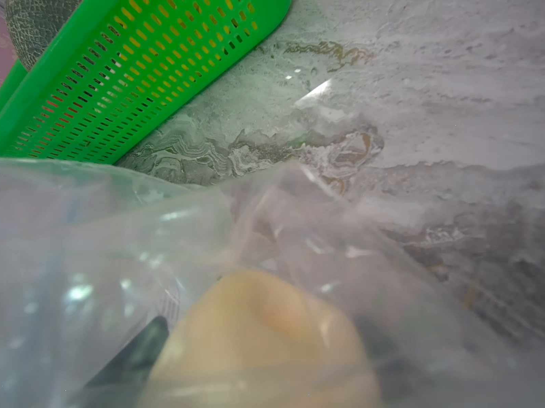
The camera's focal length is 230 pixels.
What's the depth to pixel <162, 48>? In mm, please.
162 millimetres
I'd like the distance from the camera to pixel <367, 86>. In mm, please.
137 millimetres
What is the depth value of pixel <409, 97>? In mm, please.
123 millimetres
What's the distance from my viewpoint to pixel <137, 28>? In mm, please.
144 millimetres
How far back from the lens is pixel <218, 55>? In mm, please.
186 millimetres
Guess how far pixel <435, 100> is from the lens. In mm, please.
117 millimetres
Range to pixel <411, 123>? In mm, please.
119 millimetres
